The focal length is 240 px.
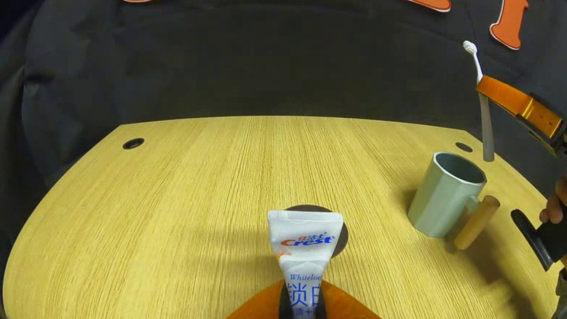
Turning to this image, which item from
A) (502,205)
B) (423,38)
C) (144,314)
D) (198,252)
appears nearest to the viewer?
(144,314)

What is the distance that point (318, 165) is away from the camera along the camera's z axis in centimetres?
42.2

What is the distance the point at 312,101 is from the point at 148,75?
0.470 metres

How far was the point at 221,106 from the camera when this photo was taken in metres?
0.628

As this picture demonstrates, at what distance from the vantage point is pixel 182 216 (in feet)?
0.963

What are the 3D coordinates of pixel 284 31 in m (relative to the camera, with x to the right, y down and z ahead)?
(-0.005, -0.352, 0.486)

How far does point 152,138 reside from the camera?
519 mm

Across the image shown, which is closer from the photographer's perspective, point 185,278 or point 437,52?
point 185,278

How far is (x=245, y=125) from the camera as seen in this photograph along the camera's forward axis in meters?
0.569

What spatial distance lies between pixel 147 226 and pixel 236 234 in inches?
5.21

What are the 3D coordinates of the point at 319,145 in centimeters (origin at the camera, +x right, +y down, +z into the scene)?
(7.7, -3.5, 49.5)

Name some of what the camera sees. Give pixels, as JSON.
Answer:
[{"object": "coaster", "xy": [342, 242]}, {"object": "toothpaste", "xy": [301, 258]}]

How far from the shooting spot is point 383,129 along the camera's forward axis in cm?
59.9

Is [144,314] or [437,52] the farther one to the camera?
[437,52]

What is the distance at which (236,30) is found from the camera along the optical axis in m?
0.473

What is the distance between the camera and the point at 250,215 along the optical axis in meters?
0.301

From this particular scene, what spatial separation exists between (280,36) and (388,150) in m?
0.400

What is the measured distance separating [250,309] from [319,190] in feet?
0.910
